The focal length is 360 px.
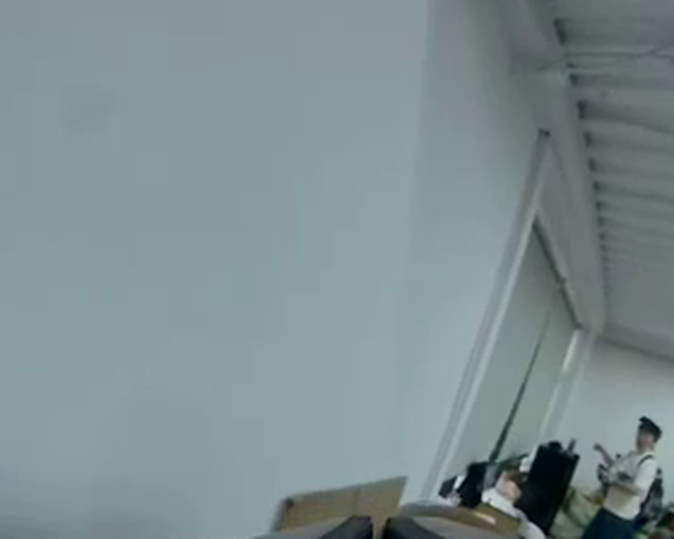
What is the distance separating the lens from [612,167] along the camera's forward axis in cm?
181.0

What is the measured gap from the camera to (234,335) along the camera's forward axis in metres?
0.645

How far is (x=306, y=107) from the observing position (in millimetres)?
686

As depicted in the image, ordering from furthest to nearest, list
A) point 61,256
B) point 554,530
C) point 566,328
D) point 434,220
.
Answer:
point 566,328 > point 554,530 > point 434,220 > point 61,256

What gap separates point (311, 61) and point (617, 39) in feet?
4.360

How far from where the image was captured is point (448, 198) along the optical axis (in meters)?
1.097

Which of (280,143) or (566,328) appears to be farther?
(566,328)

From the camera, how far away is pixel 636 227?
216.7 cm

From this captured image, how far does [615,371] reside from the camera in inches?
153.40

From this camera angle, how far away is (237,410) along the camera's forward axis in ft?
2.181

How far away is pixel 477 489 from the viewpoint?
2.191 metres

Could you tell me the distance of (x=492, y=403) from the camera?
2294 mm

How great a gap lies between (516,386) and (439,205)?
7.367ft

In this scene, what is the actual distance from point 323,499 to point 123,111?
0.970m

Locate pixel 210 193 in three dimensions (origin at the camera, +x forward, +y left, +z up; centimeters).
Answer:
(58.2, 20.2, 12.5)

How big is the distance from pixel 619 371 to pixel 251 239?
5194mm

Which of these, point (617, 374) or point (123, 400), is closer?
point (123, 400)

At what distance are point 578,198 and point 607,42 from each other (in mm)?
1032

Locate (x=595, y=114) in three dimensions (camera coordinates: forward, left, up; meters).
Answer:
(1.551, -1.255, 0.830)

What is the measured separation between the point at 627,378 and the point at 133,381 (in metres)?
5.379

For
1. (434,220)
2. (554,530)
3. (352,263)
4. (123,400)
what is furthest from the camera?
(554,530)

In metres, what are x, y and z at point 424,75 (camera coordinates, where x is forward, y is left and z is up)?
(0.922, -0.222, 0.520)

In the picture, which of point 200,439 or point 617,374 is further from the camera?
point 617,374
